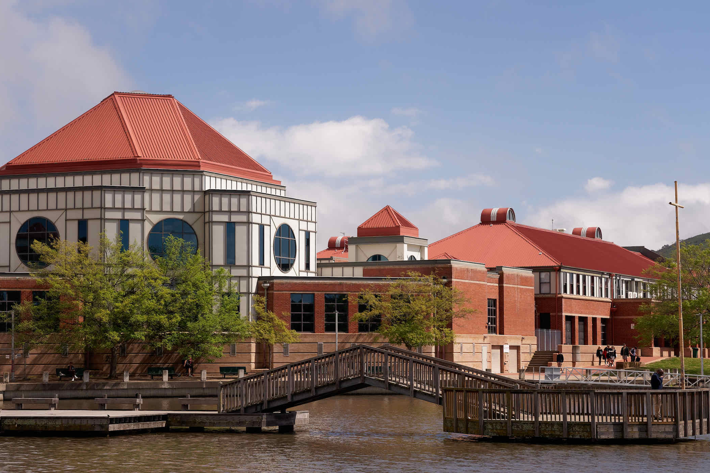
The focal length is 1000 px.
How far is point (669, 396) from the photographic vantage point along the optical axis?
35.0 metres

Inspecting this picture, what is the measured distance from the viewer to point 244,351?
231 ft

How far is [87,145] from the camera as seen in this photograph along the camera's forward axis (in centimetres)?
7582

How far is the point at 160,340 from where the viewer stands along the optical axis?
66.9 meters

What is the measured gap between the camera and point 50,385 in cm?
5905

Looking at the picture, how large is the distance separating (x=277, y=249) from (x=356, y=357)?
36130mm

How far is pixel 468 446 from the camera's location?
113ft

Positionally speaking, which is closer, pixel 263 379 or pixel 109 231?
pixel 263 379

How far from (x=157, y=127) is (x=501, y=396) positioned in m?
48.9

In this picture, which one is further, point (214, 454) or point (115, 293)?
point (115, 293)

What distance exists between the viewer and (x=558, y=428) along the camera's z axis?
34355mm

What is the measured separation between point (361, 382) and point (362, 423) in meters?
5.82

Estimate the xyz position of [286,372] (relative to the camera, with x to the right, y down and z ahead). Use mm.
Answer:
(-2698, 5397, 39492)

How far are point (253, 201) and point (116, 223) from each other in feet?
32.4

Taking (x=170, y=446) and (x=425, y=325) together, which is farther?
(x=425, y=325)

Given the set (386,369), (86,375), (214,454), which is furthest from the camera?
(86,375)

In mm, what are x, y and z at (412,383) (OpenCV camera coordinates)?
(2191, 5618, 38293)

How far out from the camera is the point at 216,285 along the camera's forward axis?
6956cm

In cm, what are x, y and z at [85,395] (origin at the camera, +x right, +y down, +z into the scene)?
(-1593, 945, 5864)

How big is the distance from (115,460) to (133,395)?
2946 cm

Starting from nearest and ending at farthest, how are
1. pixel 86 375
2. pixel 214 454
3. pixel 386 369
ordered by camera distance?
pixel 214 454
pixel 386 369
pixel 86 375

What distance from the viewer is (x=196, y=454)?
32408 millimetres

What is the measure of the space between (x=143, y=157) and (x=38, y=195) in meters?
8.06
